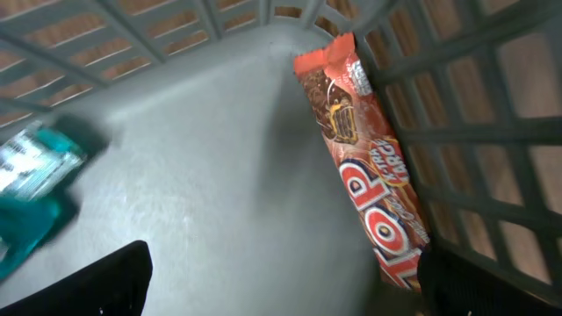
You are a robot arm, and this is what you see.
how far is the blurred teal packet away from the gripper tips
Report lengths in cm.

14.7 centimetres.

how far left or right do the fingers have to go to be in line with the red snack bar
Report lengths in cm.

5.3 centimetres right.

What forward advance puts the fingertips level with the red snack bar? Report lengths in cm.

8.0 centimetres.

